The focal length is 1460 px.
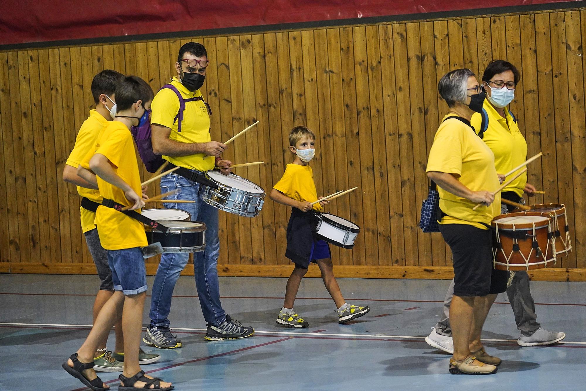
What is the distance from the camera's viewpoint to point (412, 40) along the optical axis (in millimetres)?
15078

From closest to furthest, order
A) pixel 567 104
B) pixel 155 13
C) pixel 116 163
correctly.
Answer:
1. pixel 116 163
2. pixel 567 104
3. pixel 155 13

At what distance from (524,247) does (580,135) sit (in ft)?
22.4

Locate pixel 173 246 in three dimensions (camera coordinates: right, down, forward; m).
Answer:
(-0.65, 0.28, 7.93)

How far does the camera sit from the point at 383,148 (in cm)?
1545

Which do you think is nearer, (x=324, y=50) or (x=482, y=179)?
(x=482, y=179)

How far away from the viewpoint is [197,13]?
54.7 ft

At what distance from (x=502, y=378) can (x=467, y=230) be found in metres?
0.79

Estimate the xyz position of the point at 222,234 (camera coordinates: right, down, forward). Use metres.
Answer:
(-0.81, 0.45, 16.83)

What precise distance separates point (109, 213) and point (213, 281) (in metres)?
2.80

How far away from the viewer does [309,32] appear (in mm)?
15820

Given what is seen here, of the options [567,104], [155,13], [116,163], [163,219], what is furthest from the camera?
[155,13]

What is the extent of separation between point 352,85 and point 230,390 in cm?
831

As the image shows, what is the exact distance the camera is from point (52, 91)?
17.9m

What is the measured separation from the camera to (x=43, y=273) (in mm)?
18172

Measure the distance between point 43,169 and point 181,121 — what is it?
8.51 meters

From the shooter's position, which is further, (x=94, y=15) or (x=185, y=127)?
(x=94, y=15)

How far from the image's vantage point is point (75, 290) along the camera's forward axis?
1533 cm

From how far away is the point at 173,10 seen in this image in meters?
16.9

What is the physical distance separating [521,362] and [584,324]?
6.58ft

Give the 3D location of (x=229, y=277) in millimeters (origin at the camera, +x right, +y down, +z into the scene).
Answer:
(-726, 933, 16578)

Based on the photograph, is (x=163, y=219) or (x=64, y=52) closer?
(x=163, y=219)

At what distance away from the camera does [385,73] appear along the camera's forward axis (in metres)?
15.3
